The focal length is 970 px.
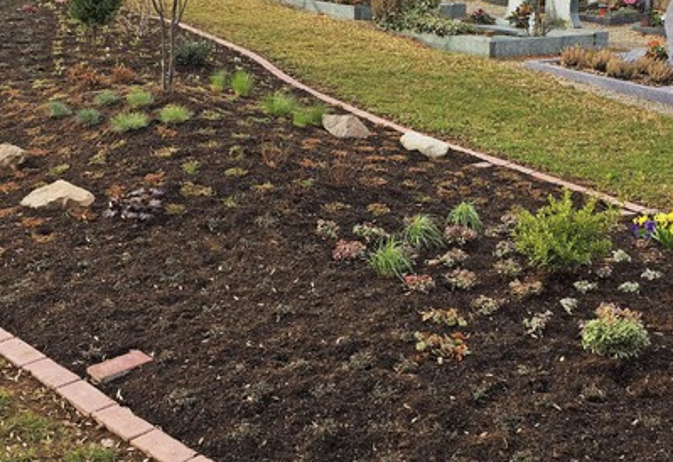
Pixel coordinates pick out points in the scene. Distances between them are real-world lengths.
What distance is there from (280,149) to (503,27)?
34.2 feet

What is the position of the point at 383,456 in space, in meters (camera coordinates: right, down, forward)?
(0.21, 0.99, 4.28)

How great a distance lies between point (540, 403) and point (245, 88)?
6800 mm

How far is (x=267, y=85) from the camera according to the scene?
12.2m

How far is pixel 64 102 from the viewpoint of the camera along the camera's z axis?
9770 millimetres

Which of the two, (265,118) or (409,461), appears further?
(265,118)

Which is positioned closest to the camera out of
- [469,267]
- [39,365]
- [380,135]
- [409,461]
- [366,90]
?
[409,461]

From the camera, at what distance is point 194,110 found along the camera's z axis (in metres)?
9.00

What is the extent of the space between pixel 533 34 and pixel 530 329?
12.4 m

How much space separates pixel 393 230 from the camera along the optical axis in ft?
22.2

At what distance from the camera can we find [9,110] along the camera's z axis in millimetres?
9785

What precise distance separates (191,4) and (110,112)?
10.7 metres

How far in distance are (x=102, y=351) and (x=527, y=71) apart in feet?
33.9

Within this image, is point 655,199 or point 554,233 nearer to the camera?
point 554,233

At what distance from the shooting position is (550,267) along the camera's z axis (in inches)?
232

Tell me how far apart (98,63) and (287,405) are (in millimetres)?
8221

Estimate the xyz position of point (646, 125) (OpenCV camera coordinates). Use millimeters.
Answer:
(3570, -1213, 10905)

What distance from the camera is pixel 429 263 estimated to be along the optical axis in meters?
6.19

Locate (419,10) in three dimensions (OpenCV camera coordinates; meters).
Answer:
(1.53, -4.06, 17.72)

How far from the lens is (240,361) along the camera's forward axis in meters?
5.07

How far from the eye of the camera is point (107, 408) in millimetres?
4726

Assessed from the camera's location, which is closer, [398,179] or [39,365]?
[39,365]

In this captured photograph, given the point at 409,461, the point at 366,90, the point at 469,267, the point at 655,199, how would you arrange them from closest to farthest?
the point at 409,461
the point at 469,267
the point at 655,199
the point at 366,90
